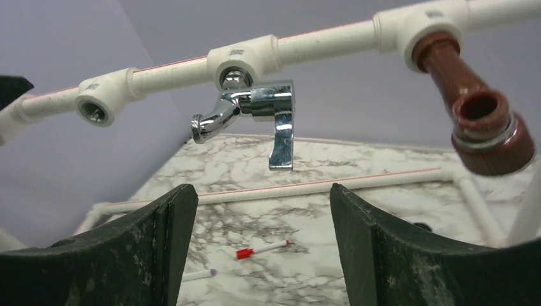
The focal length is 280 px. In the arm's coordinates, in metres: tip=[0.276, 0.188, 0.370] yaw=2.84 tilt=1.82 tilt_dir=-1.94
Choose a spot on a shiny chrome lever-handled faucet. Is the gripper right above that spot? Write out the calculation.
Shiny chrome lever-handled faucet: at (263, 100)
Spot straight below the gripper: below the picture
Error right in the picture ≈ 0.007 m
Error up in the picture ≈ 0.060 m
Picture right, in the arm's axes = (cos(yaw), sin(yaw)) = (cos(2.84), sin(2.84)) = (-0.955, 0.297)
Picture up, in the arm's axes = (-sin(yaw), cos(yaw)) = (-0.297, -0.955)
Move = error right · picture right + error up · picture up = 0.007 · (-0.955, 0.297) + 0.060 · (-0.297, -0.955) = (-0.025, -0.055) m
Goal = tip + move = (0.276, 0.188) + (-0.025, -0.055) = (0.251, 0.133) m
Distance to move = √((-0.025)² + (-0.055)²) = 0.060 m
Lined up (within 0.02 m)? 0.060 ≥ 0.02, so no
